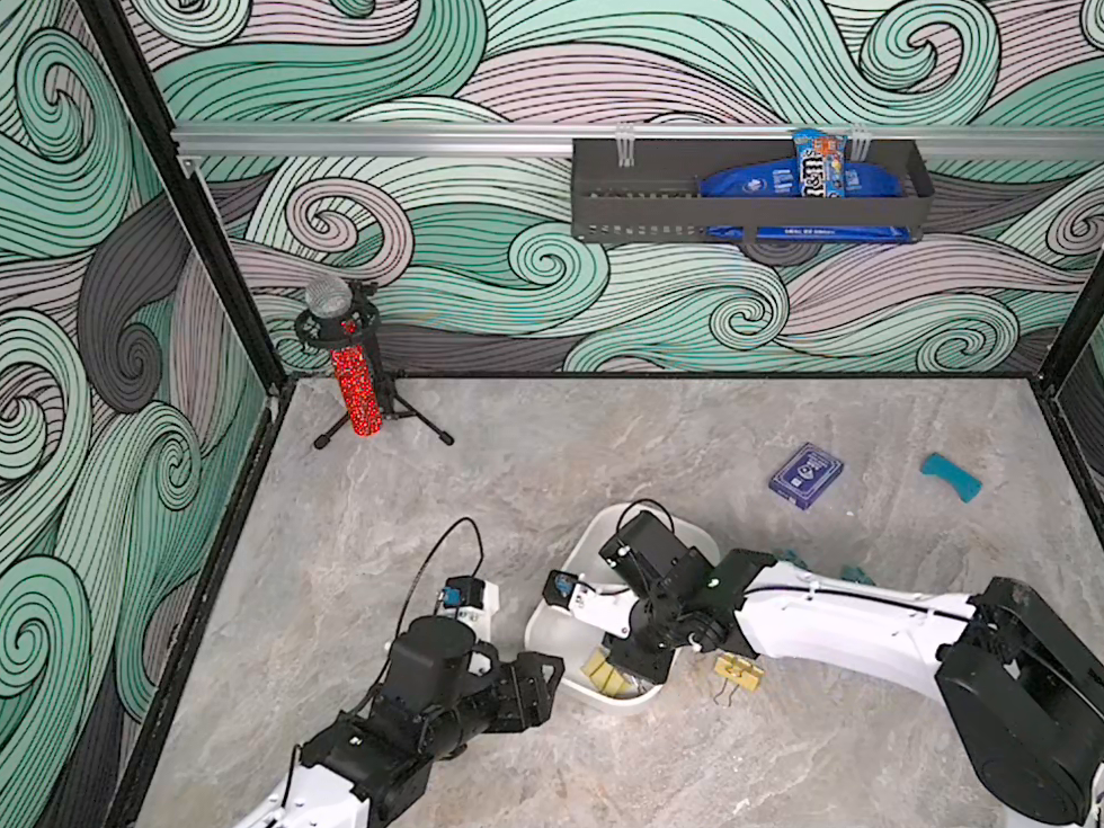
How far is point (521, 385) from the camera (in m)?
1.236
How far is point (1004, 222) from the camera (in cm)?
108.7
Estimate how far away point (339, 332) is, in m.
0.961
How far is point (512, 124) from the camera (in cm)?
97.3
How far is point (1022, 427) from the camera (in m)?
1.185
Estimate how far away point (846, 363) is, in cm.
126.7
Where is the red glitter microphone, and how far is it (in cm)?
(361, 401), 104.7 cm
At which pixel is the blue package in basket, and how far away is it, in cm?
(822, 168), 91.8 cm
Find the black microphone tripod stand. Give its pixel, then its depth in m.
(356, 329), 0.955 m
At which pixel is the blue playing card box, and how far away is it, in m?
(802, 478), 1.090 m
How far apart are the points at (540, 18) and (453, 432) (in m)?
0.545
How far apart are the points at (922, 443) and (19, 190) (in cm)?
108.7
